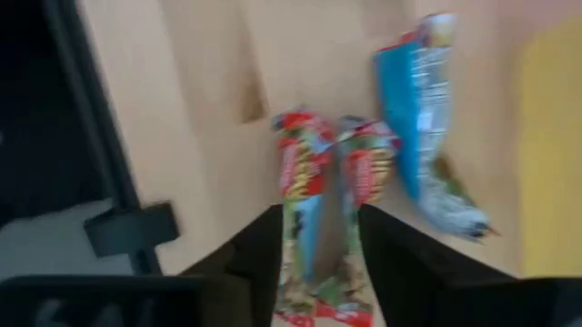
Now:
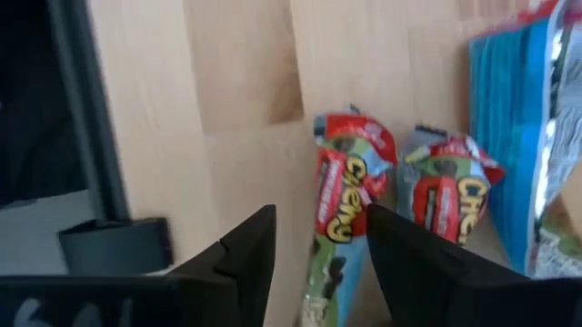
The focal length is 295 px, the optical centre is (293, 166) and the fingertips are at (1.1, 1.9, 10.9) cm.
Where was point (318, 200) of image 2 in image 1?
[282, 173]
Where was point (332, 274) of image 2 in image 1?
[296, 222]
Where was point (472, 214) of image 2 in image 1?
[384, 171]
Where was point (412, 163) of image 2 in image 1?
[343, 141]
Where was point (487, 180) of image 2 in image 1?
[393, 147]
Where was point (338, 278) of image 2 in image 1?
[300, 225]
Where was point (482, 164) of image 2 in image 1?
[388, 138]
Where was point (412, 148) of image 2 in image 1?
[343, 131]
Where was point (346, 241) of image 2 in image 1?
[303, 198]
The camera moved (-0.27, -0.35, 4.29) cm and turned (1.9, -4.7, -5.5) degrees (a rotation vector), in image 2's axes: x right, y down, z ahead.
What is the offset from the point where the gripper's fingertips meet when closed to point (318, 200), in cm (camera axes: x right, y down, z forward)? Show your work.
In image 1: (282, 173)
Lens distortion: small
Corrected for the turn = (282, 173) rotated by (-1.9, 4.7, 5.5) degrees = (305, 183)
Parallax in y = 183 - 200 = -17 px
Pixels from centre = 183 - 166 = 17 px
Depth = (focal length * move down - pixels from centre * move ahead) / parallax = (295 * (-0.35) - 17 * 4.29) / (-17) = (-103.25 - 72.93) / (-17) = -176.18 / (-17) = 10.4 cm
Right of the camera = (x - centre x) * depth / focal length = (318 - 293) * 10.4 / 295 = 0.9 cm
Down from the camera = (y - centre y) * depth / focal length = (200 - 166) * 10.4 / 295 = 1.2 cm
Offset = (right, down, depth) - fingertips = (0.9, 1.2, 10.4) - (1.1, 1.9, 10.9) = (-0.2, -0.7, -0.5) cm
Between the fingers? yes
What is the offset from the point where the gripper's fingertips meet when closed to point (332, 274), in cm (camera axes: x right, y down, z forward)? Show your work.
In image 1: (296, 222)
Lens distortion: small
Corrected for the turn = (296, 222) rotated by (-1.9, 4.7, 5.5) degrees = (314, 234)
Parallax in y = 234 - 274 = -40 px
Pixels from centre = 234 - 166 = 68 px
Depth = (focal length * move down - pixels from centre * move ahead) / parallax = (295 * (-0.35) - 68 * 4.29) / (-40) = (-103.25 - 291.72) / (-40) = -394.97 / (-40) = 9.9 cm
Right of the camera = (x - centre x) * depth / focal length = (332 - 293) * 9.9 / 295 = 1.3 cm
Down from the camera = (y - centre y) * depth / focal length = (274 - 166) * 9.9 / 295 = 3.6 cm
Offset = (right, down, depth) - fingertips = (1.3, 3.6, 9.9) - (1.1, 1.9, 10.9) = (0.2, 1.7, -1.0) cm
Between the fingers? maybe
